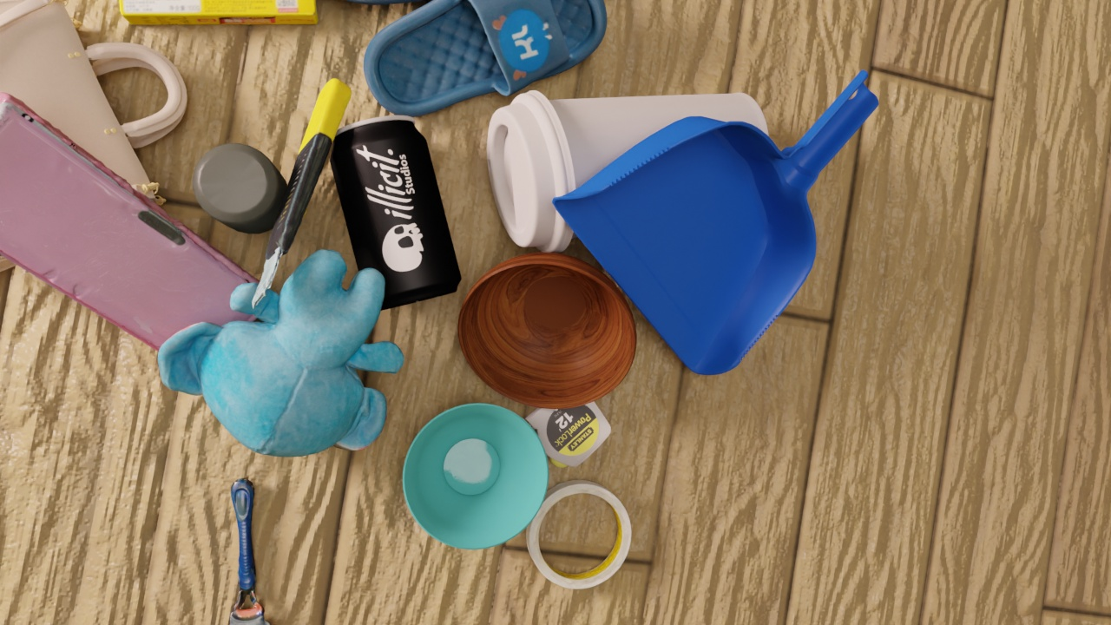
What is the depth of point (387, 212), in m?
0.614
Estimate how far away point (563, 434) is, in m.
0.707
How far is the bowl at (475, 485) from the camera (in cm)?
68.4
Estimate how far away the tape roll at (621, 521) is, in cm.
71.6
